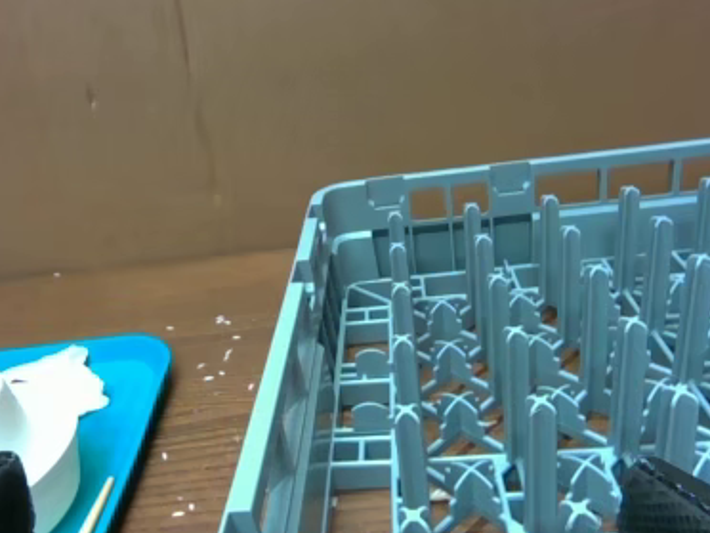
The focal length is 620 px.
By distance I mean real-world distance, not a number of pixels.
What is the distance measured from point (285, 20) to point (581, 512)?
1.524 ft

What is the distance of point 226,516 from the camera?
0.200 meters

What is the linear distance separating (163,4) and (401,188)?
0.274m

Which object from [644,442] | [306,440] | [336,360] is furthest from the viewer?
[336,360]

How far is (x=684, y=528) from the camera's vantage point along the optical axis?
0.081 metres

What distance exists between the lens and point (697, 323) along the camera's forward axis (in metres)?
0.351

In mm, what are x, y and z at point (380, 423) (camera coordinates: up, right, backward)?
(-91, 14, -361)

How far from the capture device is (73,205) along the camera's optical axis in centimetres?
62.9

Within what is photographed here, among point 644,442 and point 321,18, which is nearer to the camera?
point 644,442

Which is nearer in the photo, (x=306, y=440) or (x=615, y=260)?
(x=306, y=440)

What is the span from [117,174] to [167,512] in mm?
383

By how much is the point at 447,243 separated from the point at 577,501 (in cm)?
24.1

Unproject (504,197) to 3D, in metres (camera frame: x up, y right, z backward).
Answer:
(0.053, 0.114, -0.479)

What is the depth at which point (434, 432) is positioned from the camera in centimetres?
36.5

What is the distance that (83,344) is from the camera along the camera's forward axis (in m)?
0.480

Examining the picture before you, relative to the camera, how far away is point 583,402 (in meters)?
0.367

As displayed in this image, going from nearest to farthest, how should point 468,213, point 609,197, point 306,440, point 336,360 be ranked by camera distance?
point 306,440
point 336,360
point 468,213
point 609,197

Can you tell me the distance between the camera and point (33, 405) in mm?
342

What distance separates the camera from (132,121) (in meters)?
0.586

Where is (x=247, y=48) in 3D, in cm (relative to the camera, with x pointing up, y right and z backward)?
(19.7, -9.8, -55.4)

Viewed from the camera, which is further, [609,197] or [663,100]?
[663,100]

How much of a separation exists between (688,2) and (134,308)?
1.832 feet

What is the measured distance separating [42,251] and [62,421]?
377 mm
